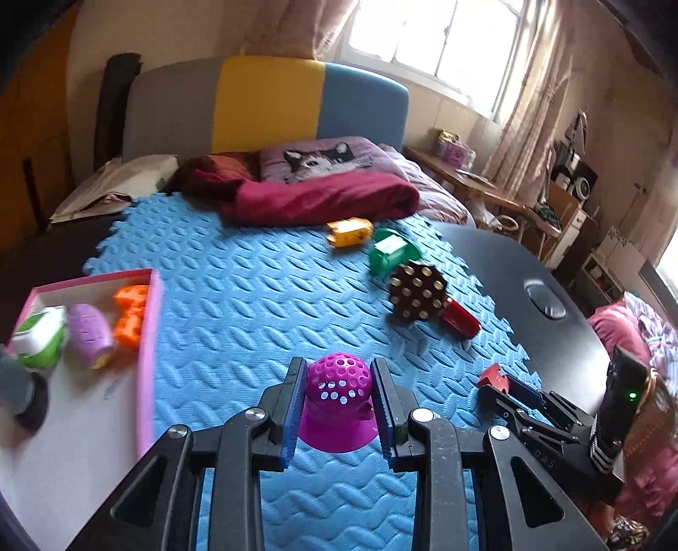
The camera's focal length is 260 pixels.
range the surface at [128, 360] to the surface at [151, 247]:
7in
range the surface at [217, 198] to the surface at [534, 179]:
73in
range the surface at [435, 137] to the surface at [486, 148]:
16in
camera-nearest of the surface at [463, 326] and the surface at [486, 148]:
the surface at [463, 326]
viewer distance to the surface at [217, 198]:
14in
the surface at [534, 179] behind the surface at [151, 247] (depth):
38in
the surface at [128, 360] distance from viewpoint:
6in
